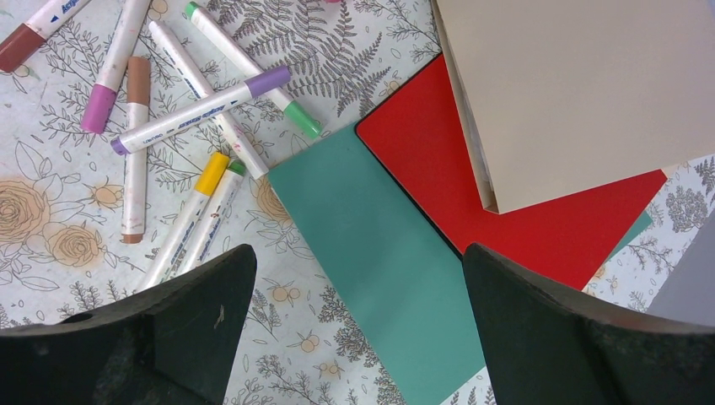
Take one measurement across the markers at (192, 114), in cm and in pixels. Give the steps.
True size ≈ 12.2 cm
Opposite edges: (113, 148), (290, 73)
Apparent size = √((290 − 113)² + (148 − 73)²) = 192 px
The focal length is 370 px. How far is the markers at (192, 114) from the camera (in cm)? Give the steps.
Depth = focal length × true size / apparent size = 370 × 12.2 / 192 = 23.5 cm
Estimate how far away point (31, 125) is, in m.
0.229
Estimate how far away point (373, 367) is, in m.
0.304
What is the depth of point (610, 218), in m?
0.332
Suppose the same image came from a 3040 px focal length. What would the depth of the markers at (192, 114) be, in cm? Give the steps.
Depth = focal length × true size / apparent size = 3040 × 12.2 / 192 = 193.2 cm
